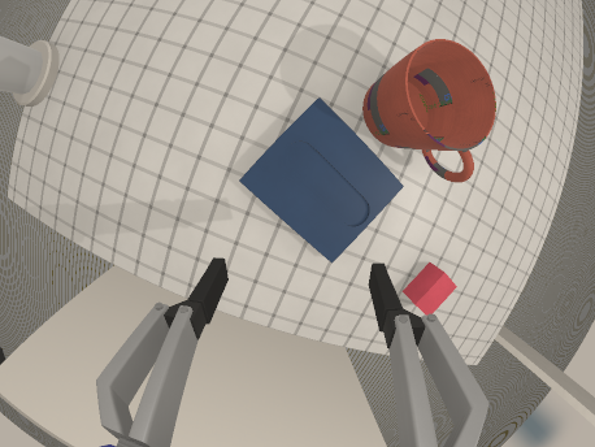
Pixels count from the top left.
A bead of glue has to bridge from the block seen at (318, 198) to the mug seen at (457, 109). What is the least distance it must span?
about 0.017 m
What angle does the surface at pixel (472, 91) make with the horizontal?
about 89°
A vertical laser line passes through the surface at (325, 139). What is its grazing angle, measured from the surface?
about 90°
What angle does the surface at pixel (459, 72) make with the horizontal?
about 89°
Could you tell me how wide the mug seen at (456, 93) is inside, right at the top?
about 0.087 m
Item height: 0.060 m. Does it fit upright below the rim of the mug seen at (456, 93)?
yes
